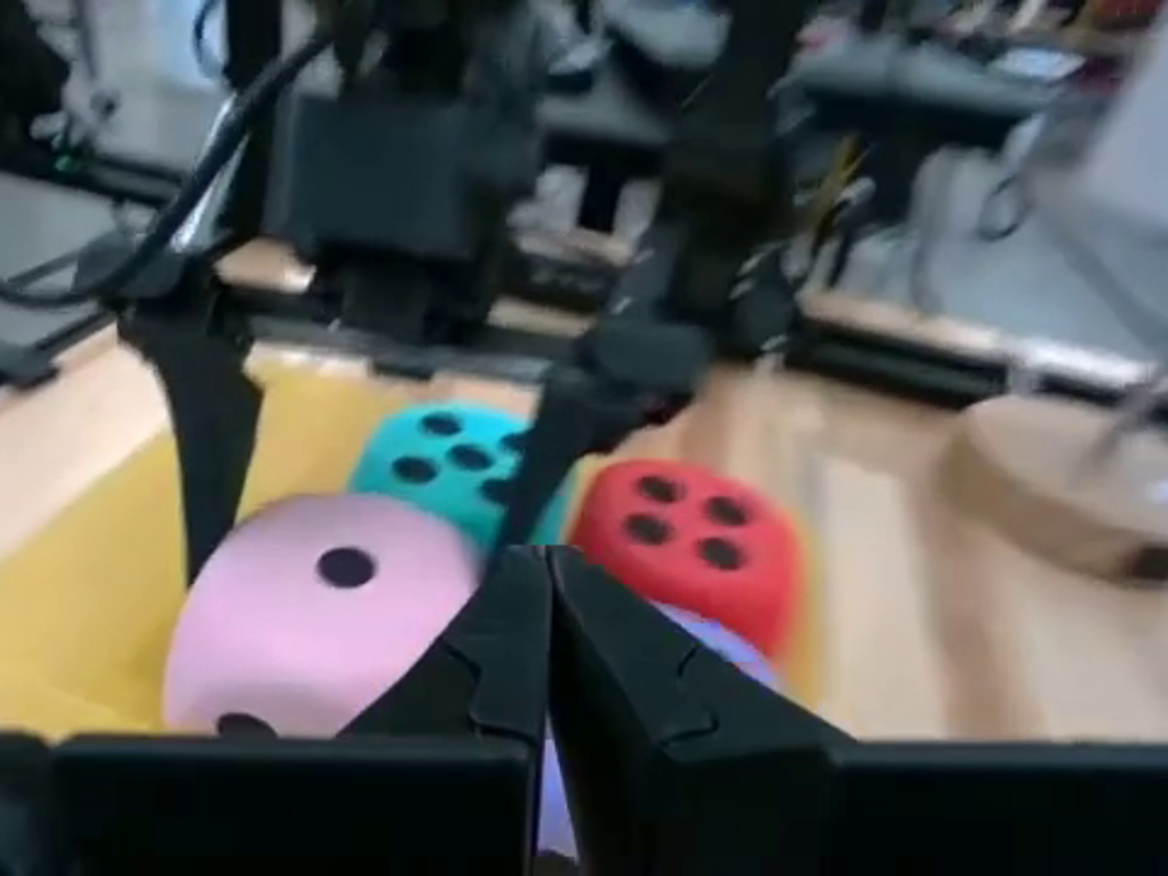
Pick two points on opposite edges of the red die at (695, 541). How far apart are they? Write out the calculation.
Physical span ≈ 8.1 cm
Endpoints: (585, 487), (799, 592)
Span in pixels = √((799 − 585)² + (592 − 487)²) = 238 px
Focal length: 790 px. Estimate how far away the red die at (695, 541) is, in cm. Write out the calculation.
Distance from the camera = focal length × physical span / span in pixels = 790 × 8.1 / 238 = 26.9 cm
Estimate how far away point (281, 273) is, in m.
0.611
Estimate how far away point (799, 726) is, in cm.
5.9
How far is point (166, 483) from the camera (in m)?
0.319
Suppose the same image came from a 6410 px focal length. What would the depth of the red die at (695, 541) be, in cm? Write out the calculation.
Distance from the camera = focal length × physical span / span in pixels = 6410 × 8.1 / 238 = 218.2 cm
